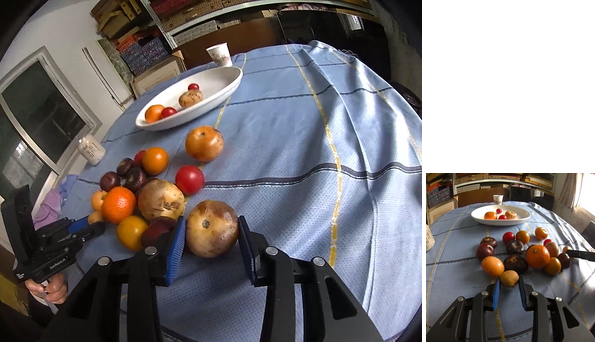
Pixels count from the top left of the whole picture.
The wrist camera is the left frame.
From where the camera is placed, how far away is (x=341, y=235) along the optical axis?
0.088 m

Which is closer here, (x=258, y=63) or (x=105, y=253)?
(x=105, y=253)

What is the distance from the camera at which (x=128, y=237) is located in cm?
13.7

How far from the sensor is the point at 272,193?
0.462ft

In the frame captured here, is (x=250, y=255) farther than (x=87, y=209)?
No

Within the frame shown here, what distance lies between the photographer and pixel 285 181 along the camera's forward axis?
0.141 metres

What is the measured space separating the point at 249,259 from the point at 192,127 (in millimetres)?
237

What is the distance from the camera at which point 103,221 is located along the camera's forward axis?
0.191 m

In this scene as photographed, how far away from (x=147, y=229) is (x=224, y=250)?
0.226ft

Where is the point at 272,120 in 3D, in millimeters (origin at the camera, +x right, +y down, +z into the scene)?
(81, -79, 198)

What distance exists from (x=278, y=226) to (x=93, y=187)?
394 millimetres

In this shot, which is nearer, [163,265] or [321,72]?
[163,265]

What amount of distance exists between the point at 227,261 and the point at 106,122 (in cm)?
164.0

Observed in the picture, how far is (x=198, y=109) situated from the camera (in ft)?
0.764

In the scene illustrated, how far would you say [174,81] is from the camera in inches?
22.87

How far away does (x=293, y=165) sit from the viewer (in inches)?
5.80

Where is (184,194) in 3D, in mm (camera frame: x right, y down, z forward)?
(-31, 17, 177)
